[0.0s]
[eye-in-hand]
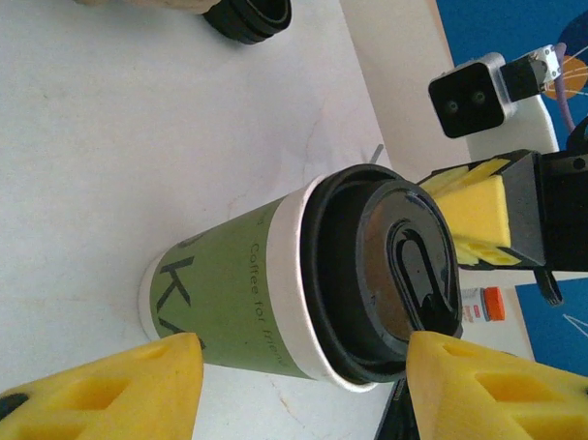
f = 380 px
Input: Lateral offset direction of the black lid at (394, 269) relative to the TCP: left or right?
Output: Right.
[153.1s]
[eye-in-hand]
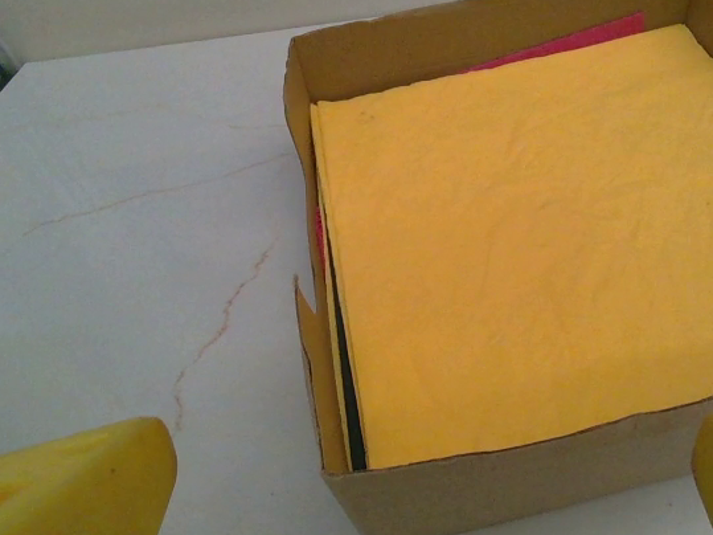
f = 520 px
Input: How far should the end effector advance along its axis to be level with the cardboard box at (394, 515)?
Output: 0.5 inches.
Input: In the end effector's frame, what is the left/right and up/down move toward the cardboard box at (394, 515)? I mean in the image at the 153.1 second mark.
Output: Left: 0.3 inches, then down: 1.5 inches.
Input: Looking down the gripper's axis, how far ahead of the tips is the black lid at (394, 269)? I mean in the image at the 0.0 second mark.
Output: 1.7 inches.
